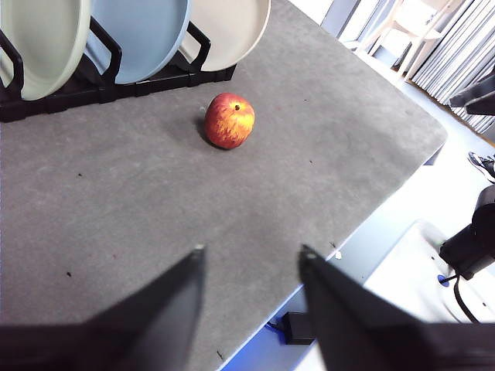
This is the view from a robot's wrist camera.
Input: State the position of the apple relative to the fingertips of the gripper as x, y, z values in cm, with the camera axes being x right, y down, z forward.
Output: (-3.4, -11.8, 34.6)
